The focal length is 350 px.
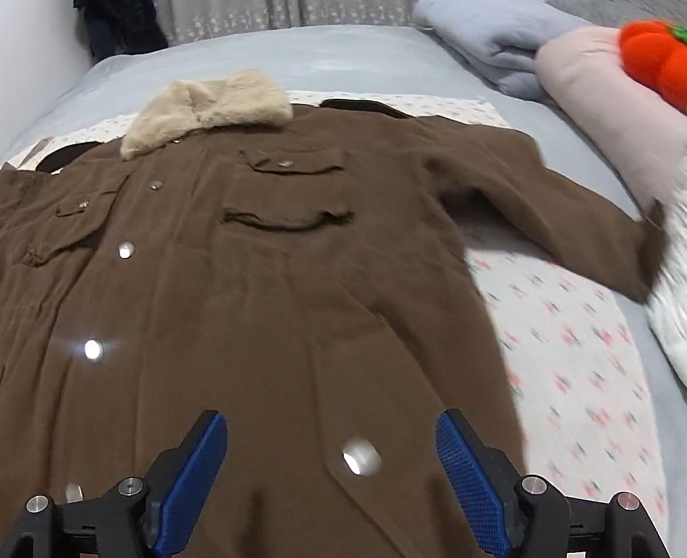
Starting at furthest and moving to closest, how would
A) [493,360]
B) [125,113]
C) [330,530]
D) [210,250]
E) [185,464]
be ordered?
[125,113] → [210,250] → [493,360] → [330,530] → [185,464]

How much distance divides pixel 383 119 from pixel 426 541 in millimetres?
458

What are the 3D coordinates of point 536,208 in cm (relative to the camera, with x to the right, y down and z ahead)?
(19.4, -7.5, 31.7)

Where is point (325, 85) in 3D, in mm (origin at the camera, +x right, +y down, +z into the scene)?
(-31, -370, 605)

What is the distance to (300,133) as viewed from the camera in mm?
430

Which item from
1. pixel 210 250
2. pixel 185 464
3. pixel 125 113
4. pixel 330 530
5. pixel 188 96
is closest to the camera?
pixel 185 464

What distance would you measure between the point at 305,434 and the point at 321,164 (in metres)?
0.292

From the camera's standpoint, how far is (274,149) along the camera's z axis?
0.403 metres

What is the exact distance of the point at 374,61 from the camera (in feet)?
2.473

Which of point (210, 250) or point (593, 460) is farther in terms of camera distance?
point (210, 250)

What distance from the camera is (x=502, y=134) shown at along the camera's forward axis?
392 mm

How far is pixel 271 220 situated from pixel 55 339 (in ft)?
0.716

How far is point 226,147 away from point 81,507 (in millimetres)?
428

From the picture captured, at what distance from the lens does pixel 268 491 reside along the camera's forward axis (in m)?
0.152

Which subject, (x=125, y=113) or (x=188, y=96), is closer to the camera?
(x=188, y=96)

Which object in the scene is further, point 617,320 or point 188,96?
point 188,96

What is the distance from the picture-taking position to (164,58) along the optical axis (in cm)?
98.3

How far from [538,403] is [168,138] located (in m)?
0.508

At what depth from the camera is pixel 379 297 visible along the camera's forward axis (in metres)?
0.228

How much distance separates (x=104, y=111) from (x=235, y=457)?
0.874 m

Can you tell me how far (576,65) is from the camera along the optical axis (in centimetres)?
47.3

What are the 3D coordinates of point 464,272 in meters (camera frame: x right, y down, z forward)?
(0.092, -0.007, 0.260)

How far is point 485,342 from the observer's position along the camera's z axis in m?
0.216
